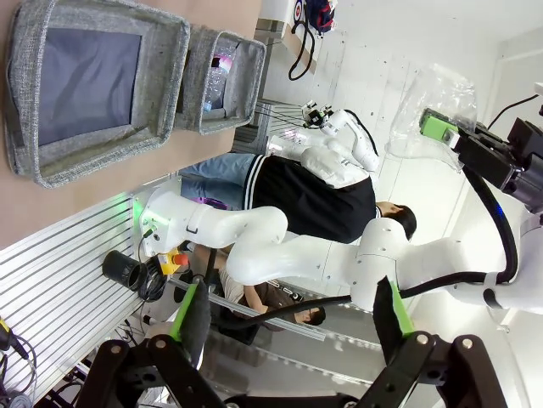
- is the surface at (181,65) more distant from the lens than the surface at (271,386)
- no
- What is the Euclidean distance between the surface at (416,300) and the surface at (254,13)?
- 3.75 m
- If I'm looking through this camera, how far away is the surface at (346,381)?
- 2.87 m
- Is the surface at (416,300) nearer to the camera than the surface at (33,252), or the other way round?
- the surface at (33,252)
